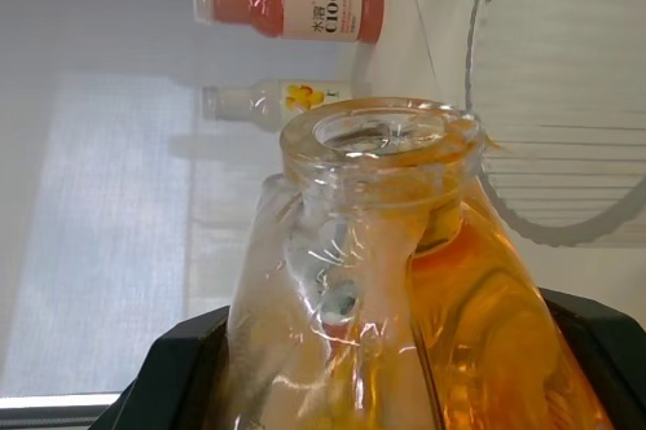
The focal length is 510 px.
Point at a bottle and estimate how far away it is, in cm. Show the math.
Position in the image: (291, 7)
Edge pixels: (195, 1), (382, 12)
Apparent span = sqrt((382 - 195)^2 + (12 - 1)^2) = 187 px
Actual span ≈ 19.6 cm
Distance from the camera = focal length * actual span / apparent span = 510 * 19.6 / 187 = 53.5 cm
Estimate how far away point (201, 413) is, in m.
0.068
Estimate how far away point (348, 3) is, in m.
0.523
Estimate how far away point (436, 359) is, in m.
0.069
